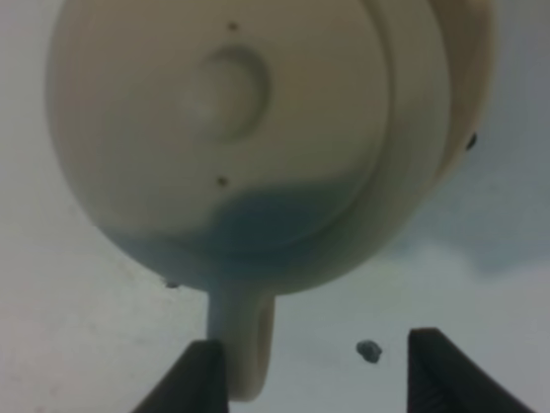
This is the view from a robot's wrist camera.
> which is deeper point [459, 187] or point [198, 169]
Farther: point [459, 187]
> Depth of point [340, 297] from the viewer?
Point [340, 297] sits about 18.2 cm away.
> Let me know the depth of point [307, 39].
Roughly 13.3 cm from the viewpoint.
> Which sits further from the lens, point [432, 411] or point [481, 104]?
I think point [481, 104].
